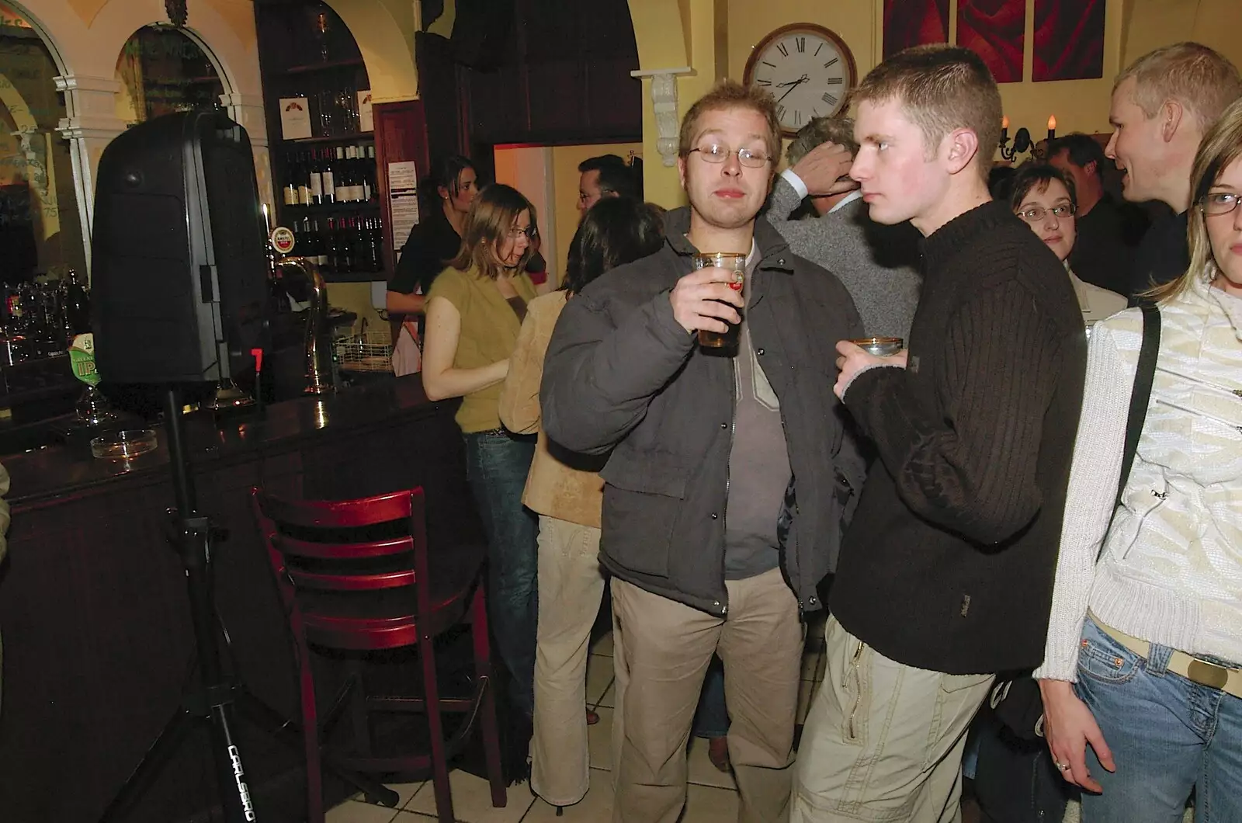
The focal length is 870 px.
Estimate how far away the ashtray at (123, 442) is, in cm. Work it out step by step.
Edges: (91, 449), (157, 439)
Physical span ~ 17.9 cm
Span in the image = sqrt((157 - 91)**2 + (449 - 439)**2) = 67 px
Distance from the camera = focal length * physical span / span in the image = 870 * 17.9 / 67 = 232.4 cm
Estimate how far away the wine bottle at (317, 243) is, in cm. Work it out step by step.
Edges: (315, 219), (321, 266)
Physical span ~ 37.0 cm
Span in the image = sqrt((321 - 315)**2 + (266 - 219)**2) = 47 px
Distance from the camera = focal length * physical span / span in the image = 870 * 37.0 / 47 = 684.9 cm
